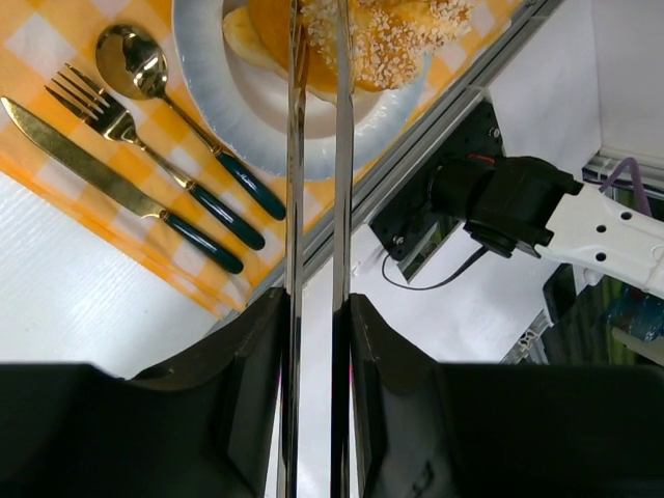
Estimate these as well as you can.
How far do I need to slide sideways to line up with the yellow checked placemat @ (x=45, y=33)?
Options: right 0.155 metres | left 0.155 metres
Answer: left 0.155 metres
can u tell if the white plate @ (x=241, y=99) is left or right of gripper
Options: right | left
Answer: left
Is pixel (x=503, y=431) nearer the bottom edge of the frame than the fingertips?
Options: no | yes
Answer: yes
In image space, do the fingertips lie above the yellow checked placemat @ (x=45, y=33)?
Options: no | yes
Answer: no
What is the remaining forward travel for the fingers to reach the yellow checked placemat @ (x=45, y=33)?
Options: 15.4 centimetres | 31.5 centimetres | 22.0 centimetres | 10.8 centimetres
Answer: 15.4 centimetres
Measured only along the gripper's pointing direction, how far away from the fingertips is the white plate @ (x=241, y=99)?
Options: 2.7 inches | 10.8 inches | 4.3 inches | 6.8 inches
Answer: 6.8 inches
